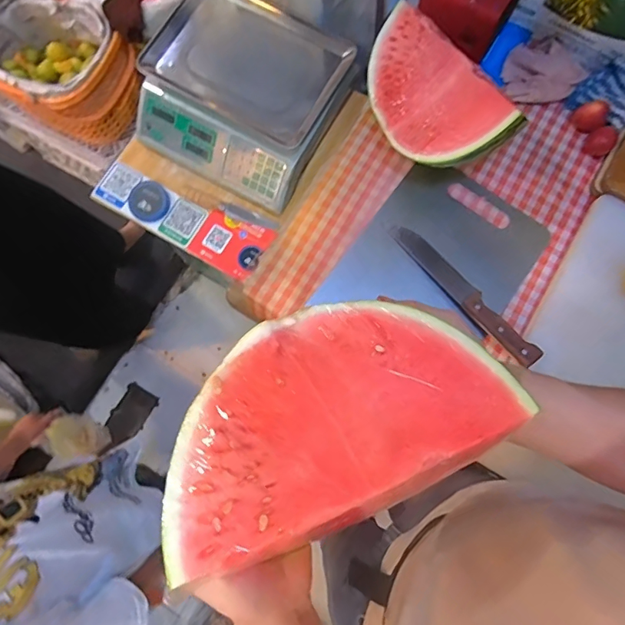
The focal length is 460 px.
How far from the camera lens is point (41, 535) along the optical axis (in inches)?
23.97

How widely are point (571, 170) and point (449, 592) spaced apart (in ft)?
2.09

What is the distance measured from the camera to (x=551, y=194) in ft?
2.32

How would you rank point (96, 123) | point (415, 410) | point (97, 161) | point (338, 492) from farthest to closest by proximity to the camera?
point (97, 161) → point (96, 123) → point (415, 410) → point (338, 492)

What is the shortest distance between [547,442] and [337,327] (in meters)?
0.21

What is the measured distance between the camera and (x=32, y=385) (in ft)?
4.64

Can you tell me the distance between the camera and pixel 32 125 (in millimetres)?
1343

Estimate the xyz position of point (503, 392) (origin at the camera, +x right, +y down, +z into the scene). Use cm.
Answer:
(12.8, 5.4, 31.0)

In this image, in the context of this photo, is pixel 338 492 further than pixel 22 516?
No

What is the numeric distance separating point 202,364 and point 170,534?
120.4 cm

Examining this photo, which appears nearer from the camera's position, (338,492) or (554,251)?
(338,492)

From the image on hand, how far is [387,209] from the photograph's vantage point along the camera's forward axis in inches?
27.52

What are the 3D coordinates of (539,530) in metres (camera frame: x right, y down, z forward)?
(0.190, 0.183, 0.387)

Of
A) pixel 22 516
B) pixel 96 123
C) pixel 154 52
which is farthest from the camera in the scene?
pixel 96 123

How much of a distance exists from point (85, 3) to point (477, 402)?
1287 mm

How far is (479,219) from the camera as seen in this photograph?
700 millimetres

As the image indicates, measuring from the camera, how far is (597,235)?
2.223 feet

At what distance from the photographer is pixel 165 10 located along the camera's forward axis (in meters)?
1.06

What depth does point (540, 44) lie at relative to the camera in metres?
0.73

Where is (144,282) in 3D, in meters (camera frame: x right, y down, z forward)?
(-0.539, -0.095, 1.482)

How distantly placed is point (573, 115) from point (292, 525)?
75.2 cm

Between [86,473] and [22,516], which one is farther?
[86,473]

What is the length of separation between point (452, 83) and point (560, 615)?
0.59m
